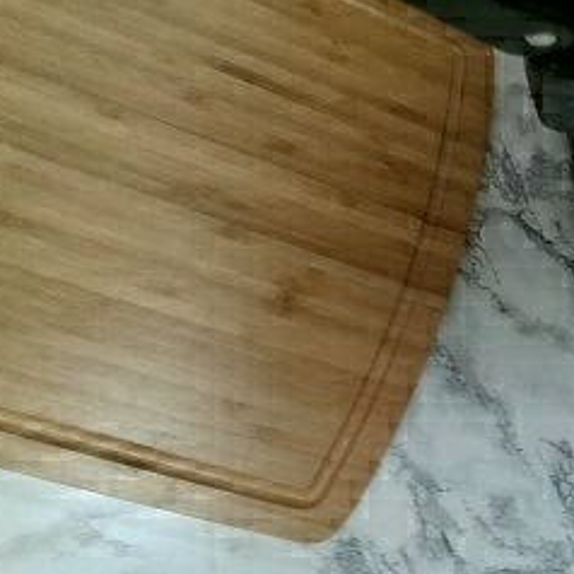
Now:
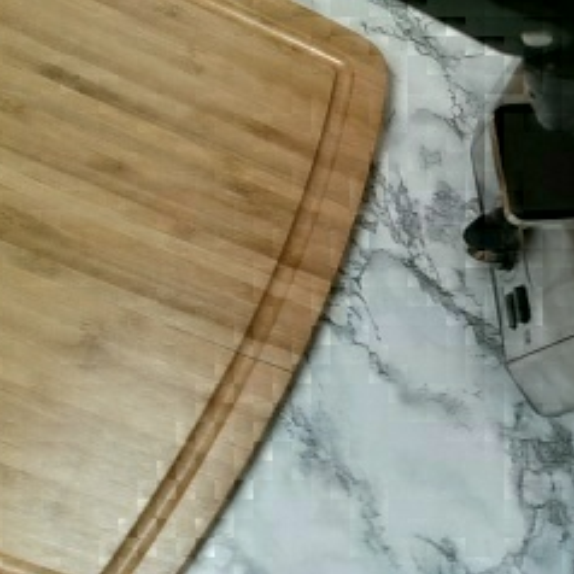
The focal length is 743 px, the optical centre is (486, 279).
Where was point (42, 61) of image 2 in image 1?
[213, 56]
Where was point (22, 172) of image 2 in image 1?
[211, 154]
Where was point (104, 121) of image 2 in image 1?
[271, 107]
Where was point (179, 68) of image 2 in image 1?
[325, 59]
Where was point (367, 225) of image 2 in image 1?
[481, 187]
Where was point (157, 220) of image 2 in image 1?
[324, 191]
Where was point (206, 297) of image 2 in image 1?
[370, 253]
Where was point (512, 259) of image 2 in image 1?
out of view
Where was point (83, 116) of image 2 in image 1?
[253, 104]
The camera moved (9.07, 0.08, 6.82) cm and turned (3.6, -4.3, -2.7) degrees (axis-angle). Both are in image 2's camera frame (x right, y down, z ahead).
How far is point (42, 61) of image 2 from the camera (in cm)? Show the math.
Same point in image 1: (213, 56)
Lens distortion: small
Without the rotation = (213, 56) rotated by (-3.6, 4.3, 2.7) degrees = (288, 100)
Shift in x = 288 - 42 = 246 px
Pixels from centre = 288 - 486 = -198 px
Depth = (focal length * move right - pixels from centre * move ahead) / shift = (743 * 9.07 - (-198) * 6.82) / 246 = (6739.01 - (-1350.36)) / 246 = 8089.37 / 246 = 32.9 cm
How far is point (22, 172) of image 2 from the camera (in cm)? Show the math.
Same point in image 1: (211, 154)
Lens distortion: small
Without the rotation = (211, 154) rotated by (-3.6, 4.3, 2.7) degrees = (280, 193)
Shift in x = 280 - 22 = 258 px
Pixels from centre = 280 - 486 = -206 px
Depth = (focal length * move right - pixels from centre * move ahead) / shift = (743 * 9.07 - (-206) * 6.82) / 258 = (6739.01 - (-1404.92)) / 258 = 8143.93 / 258 = 31.6 cm
